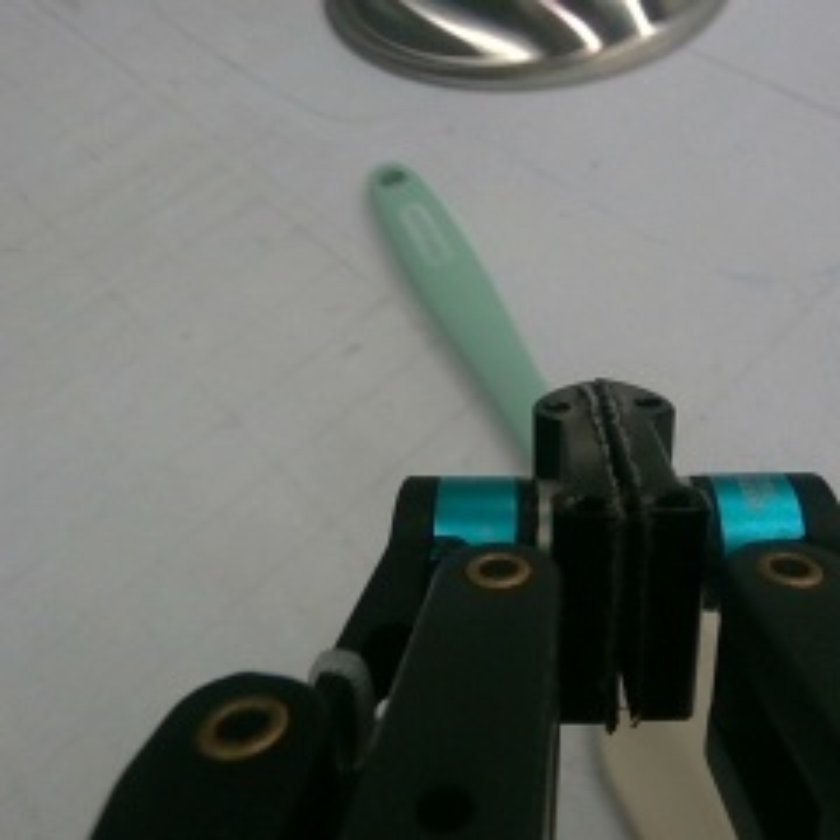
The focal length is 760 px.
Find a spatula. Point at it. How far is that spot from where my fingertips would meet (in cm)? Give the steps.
Where the fingertips would meet: at (577, 463), depth: about 11.2 cm
Spatula: at (453, 278), depth: about 19.0 cm
Ahead = object depth - fingertip depth = 19.0 - 11.2 = 7.8 cm
Right of the fingertips: about -2.5 cm
Down from the fingertips: about -4.2 cm
Total distance = sqrt(ahead^2 + right^2 + down^2) = sqrt(7.8^2 + (-2.5)^2 + (-4.2)^2) = 9.2 cm
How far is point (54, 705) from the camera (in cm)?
14.2
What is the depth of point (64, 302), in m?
0.200
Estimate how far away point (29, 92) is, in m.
0.256
